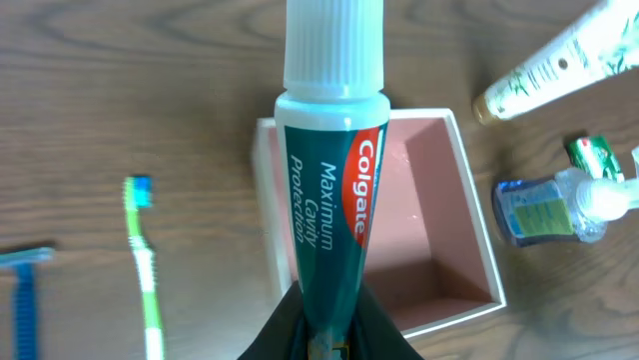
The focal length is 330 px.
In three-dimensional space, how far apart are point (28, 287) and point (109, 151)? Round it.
Estimated: 13 cm.
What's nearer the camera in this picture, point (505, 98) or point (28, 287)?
Point (28, 287) is closer.
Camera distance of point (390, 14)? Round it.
I'd say 45 cm.
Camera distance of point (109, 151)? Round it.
Point (109, 151) sits about 31 cm away.
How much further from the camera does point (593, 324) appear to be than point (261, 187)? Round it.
8 cm behind.
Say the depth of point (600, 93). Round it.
The depth is 54 cm.
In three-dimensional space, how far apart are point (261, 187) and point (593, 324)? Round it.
I'd say 47 cm.
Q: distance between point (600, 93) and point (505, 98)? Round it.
Approximately 29 cm.
